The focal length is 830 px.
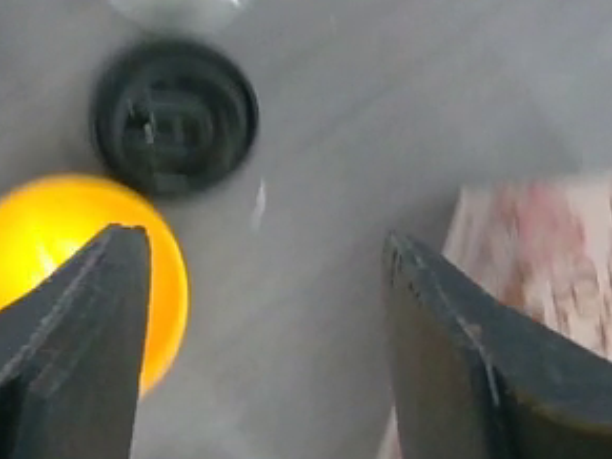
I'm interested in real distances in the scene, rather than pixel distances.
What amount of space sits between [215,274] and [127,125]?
10.4cm

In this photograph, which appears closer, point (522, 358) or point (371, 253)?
point (522, 358)

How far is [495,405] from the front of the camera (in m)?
0.078

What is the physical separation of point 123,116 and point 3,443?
35.0cm

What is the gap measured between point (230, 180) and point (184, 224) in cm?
3.6

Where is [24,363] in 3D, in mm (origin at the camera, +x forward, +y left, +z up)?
(86, 29, -14)

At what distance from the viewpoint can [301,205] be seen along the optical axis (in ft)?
1.560

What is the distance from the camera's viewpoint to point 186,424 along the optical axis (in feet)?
1.535

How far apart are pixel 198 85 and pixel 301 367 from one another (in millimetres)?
171

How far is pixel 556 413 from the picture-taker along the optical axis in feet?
0.214

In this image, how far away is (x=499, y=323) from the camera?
100 millimetres

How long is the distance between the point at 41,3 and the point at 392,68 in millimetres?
205

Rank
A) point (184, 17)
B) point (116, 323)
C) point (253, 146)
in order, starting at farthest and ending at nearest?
1. point (253, 146)
2. point (184, 17)
3. point (116, 323)

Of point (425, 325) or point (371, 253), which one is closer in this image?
point (425, 325)

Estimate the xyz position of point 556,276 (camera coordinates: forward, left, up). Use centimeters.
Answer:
(34.3, -10.2, -1.9)

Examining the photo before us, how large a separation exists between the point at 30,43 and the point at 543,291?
0.988 ft

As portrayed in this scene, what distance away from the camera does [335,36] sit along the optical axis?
47.7cm

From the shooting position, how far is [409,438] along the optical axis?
0.123 m

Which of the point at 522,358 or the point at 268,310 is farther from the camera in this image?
the point at 268,310

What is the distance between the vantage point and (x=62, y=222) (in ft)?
1.371

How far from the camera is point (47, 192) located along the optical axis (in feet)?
1.312

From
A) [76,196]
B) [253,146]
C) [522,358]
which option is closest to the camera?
[522,358]

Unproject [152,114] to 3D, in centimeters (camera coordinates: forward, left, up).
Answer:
(41.5, 7.8, 5.9)
